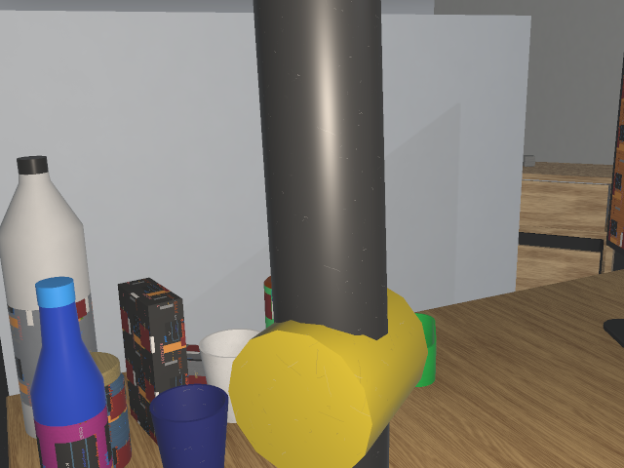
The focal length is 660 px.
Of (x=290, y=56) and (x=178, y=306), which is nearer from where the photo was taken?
(x=290, y=56)

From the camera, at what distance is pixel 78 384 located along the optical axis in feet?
1.806

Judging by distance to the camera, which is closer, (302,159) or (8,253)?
(302,159)

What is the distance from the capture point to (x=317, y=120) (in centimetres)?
40.8

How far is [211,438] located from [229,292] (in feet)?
2.387

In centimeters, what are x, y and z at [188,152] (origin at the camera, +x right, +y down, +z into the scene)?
(-22.9, -15.1, 122.8)

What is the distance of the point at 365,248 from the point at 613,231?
0.857 metres

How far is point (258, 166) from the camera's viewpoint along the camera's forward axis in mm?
1292

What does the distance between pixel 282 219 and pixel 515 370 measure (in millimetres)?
564

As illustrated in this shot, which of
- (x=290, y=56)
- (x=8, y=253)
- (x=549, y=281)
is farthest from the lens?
(x=549, y=281)

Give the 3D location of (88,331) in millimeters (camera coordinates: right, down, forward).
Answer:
(-251, 109, 743)

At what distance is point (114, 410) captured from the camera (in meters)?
0.657

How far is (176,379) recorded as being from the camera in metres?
0.712

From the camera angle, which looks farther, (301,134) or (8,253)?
(8,253)

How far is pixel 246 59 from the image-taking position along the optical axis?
1235mm

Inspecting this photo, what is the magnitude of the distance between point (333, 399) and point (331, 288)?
7.2 cm

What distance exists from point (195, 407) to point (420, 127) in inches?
36.98

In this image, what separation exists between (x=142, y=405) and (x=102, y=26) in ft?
2.226

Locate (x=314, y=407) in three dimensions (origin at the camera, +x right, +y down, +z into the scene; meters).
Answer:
(0.002, 0.114, 0.436)

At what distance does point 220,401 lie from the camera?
644mm

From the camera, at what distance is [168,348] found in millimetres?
699

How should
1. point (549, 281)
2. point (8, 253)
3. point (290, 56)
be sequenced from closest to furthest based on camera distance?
1. point (290, 56)
2. point (8, 253)
3. point (549, 281)

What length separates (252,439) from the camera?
1.535ft
